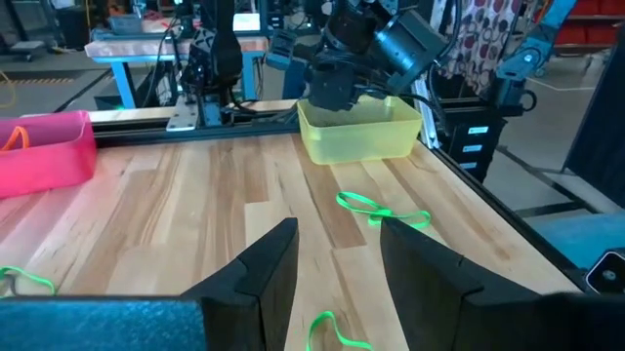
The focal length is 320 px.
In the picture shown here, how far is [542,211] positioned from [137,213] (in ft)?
6.794

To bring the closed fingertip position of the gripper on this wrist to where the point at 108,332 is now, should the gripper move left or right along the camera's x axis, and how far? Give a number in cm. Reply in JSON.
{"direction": "left", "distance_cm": 3.3}

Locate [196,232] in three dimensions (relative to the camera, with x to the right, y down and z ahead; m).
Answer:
(-0.137, 0.063, 0.366)

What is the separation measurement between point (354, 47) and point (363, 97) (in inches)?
8.36

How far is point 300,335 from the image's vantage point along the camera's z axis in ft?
0.859

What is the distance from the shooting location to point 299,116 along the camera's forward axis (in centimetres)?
54.7

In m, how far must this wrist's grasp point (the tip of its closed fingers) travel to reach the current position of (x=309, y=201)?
0.309

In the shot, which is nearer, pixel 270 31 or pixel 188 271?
pixel 188 271

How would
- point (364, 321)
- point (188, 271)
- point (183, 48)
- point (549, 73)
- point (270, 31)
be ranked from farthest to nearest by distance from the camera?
point (549, 73) → point (270, 31) → point (183, 48) → point (188, 271) → point (364, 321)

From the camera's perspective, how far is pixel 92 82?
364.7cm

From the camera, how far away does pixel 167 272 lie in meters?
0.316

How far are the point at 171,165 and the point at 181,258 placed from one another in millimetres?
210

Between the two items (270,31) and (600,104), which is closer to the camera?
(270,31)

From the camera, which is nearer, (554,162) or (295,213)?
(295,213)

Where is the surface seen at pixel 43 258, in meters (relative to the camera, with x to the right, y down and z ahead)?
(-0.284, 0.085, 0.329)

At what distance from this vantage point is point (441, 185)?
45.1 centimetres

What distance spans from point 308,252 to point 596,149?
2.392 meters

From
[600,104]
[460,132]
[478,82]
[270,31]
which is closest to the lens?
[460,132]

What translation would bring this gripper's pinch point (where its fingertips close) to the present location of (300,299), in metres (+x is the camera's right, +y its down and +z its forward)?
(-0.023, 0.093, 0.182)

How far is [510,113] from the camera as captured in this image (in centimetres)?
66.9

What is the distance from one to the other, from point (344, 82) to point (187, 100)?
40.2 centimetres

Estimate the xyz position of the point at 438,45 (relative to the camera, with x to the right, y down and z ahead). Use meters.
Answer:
(0.132, -0.141, 0.333)

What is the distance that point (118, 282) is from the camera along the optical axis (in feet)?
1.000

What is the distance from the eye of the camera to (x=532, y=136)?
258.4 cm

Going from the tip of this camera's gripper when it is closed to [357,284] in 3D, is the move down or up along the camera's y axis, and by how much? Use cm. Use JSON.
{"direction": "down", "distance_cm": 8.4}

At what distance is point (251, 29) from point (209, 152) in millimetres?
1255

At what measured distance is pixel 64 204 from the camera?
40.5 cm
